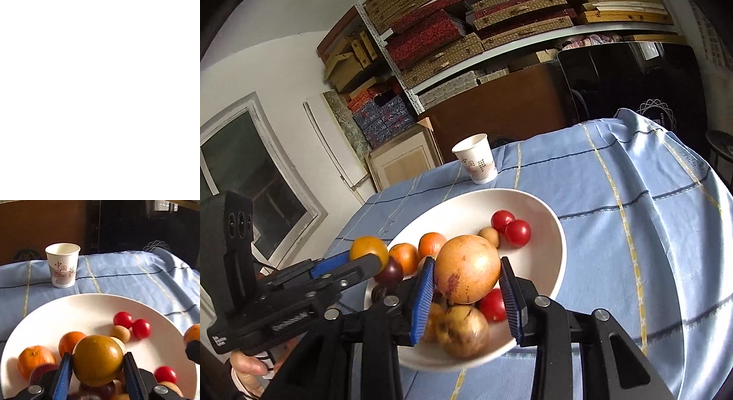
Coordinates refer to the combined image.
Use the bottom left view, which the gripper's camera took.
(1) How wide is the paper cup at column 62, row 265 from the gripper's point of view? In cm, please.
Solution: About 6.0cm
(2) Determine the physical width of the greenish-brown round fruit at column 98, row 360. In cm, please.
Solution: About 3.4cm
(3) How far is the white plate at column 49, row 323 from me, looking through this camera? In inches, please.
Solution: About 10.3in
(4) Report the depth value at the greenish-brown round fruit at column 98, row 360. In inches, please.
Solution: About 4.2in
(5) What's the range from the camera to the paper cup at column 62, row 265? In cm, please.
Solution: About 32.9cm
